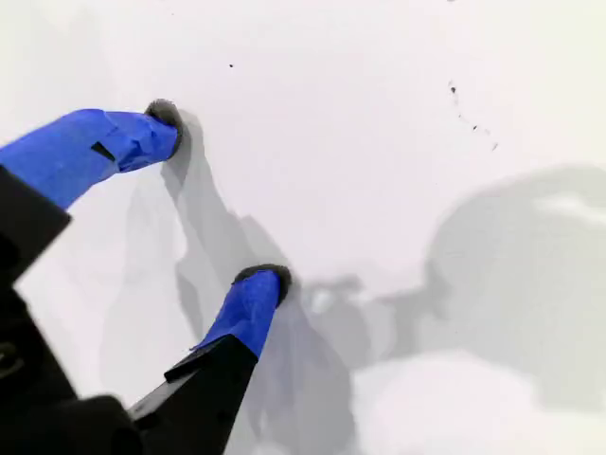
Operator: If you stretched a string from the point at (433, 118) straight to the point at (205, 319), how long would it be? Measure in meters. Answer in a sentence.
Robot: They're about 0.110 metres apart.
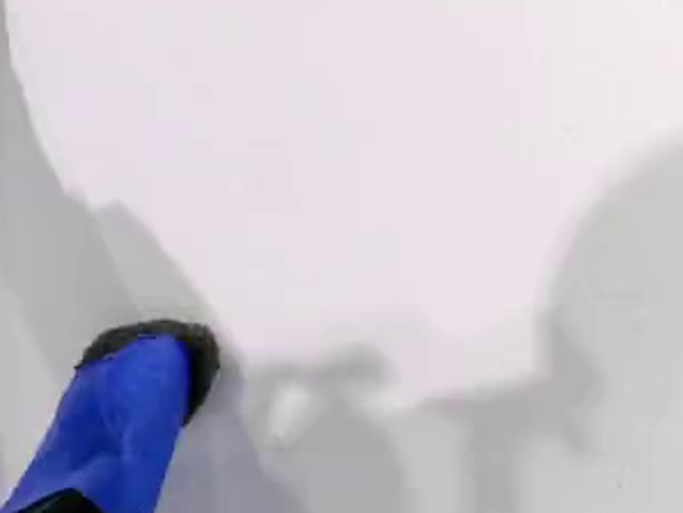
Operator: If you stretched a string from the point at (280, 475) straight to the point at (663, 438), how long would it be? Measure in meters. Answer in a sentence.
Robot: They're about 0.051 metres apart.
